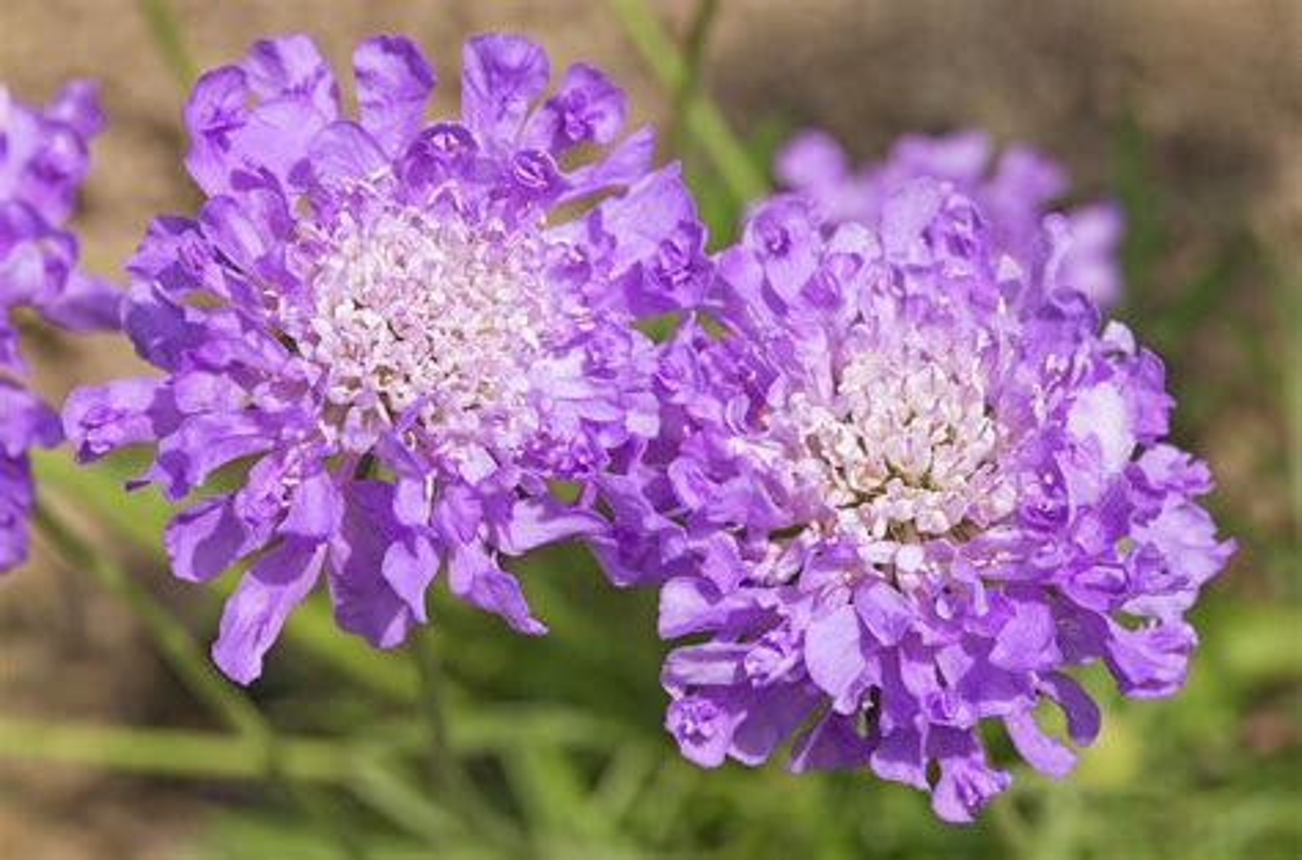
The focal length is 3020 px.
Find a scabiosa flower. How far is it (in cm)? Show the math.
Pixel: (394, 328)
Opposite edges: (218, 663), (580, 64)
Size in pixels = √((580 - 218)² + (663 - 64)²) = 700 px
True size ≈ 5.3 cm
Distance = focal length × true size / size in pixels = 3020 × 5.3 / 700 = 22.9 cm
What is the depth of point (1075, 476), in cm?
22.3
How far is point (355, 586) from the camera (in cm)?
22.7
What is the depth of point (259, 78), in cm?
23.5
